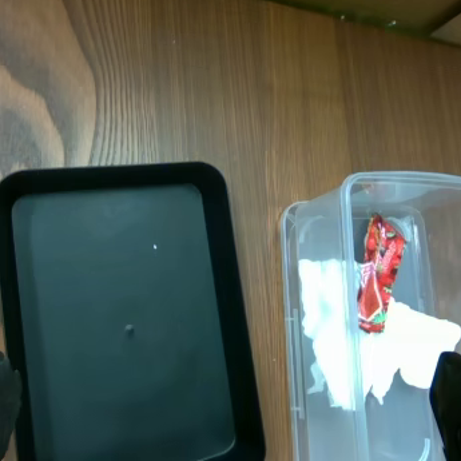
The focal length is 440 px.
Along the tool axis, the black tray at (124,312) sits beyond the tool tip by 23.0 centimeters.
The side of the gripper that the black tray at (124,312) is on is the left.
